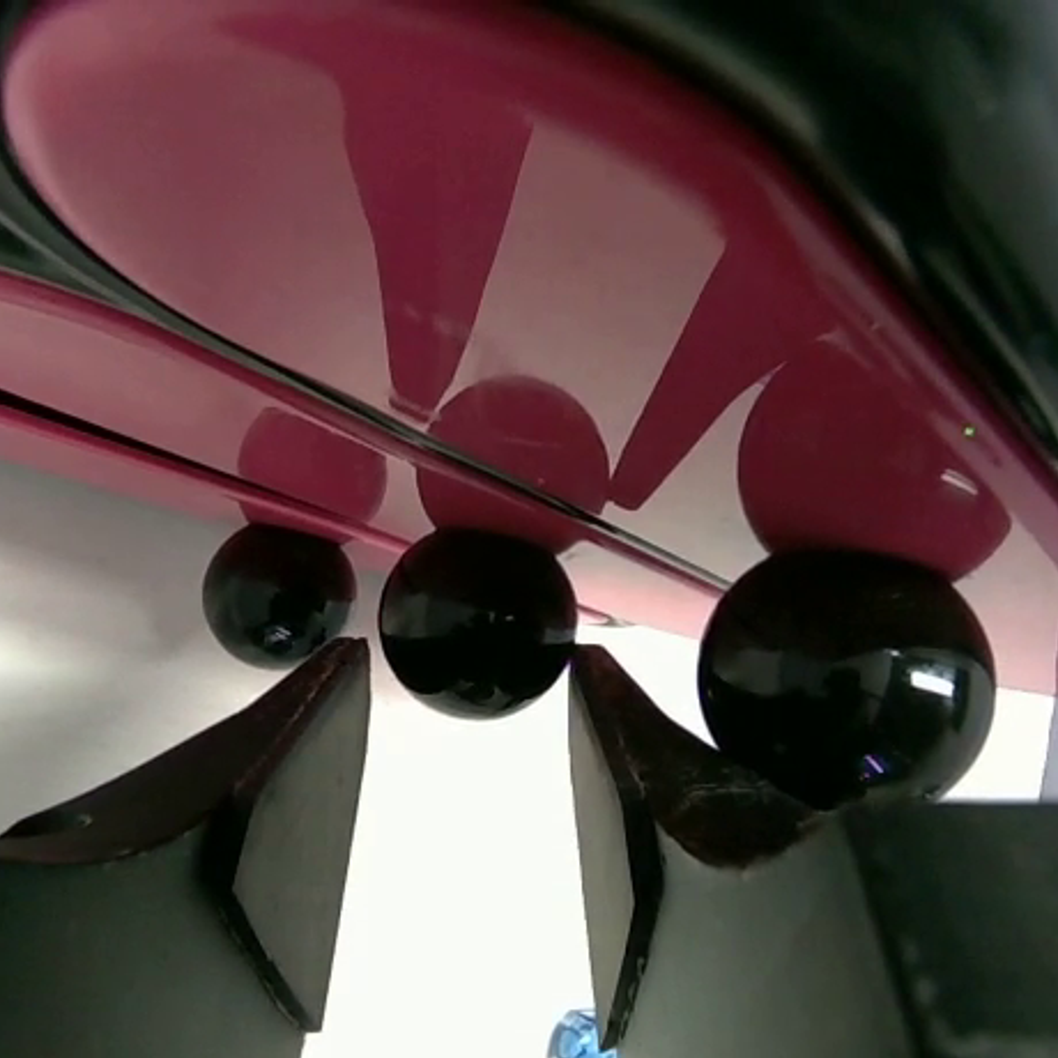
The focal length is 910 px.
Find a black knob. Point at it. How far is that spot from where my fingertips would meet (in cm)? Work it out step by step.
Where the fingertips would meet: at (465, 662), depth ~ 14.9 cm
Black knob: at (845, 661), depth ~ 10.1 cm
Forward = object depth - fingertip depth = 10.1 - 14.9 = -4.8 cm
Right of the fingertips ~ 4.4 cm
Down from the fingertips ~ -0.6 cm
Total distance = sqrt(forward**2 + right**2 + down**2) = sqrt((-4.8)**2 + 4.4**2 + (-0.6)**2) = 6.5 cm
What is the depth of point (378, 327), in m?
0.08
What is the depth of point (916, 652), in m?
0.10
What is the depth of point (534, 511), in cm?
12.5
